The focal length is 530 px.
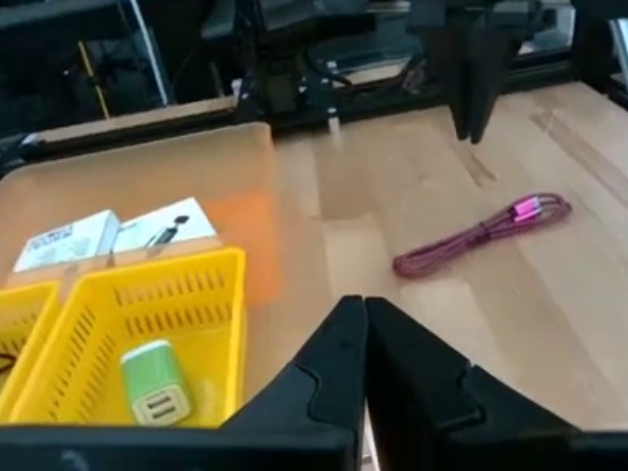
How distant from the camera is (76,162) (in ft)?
1.639

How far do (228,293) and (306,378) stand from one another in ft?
0.944

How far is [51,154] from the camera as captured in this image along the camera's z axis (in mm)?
668

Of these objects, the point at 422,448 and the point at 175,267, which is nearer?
the point at 422,448

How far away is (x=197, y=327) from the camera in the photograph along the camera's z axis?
0.360 meters

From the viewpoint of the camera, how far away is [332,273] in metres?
0.393

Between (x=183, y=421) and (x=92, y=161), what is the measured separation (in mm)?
298

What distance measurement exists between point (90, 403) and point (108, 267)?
87mm

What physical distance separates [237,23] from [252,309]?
343 millimetres

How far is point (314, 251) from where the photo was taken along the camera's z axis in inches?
16.55

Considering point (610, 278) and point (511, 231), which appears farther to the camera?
point (511, 231)

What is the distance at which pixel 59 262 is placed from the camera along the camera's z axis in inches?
16.40

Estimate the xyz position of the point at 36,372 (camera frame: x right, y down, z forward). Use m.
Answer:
(-0.144, 0.071, 0.274)

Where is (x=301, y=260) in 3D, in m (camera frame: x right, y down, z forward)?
(-0.009, 0.020, 0.411)

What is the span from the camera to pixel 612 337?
30.1 centimetres

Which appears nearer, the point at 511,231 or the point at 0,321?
the point at 0,321

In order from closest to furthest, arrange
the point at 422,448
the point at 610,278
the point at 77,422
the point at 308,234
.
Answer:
the point at 422,448
the point at 77,422
the point at 610,278
the point at 308,234

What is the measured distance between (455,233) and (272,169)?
187 mm

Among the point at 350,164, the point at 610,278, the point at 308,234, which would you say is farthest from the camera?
the point at 350,164

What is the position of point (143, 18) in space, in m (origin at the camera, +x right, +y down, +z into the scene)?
(-0.273, -0.346, 0.841)

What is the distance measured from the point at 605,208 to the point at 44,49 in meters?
0.884

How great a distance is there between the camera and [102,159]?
499 millimetres

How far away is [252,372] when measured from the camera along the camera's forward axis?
32.6cm
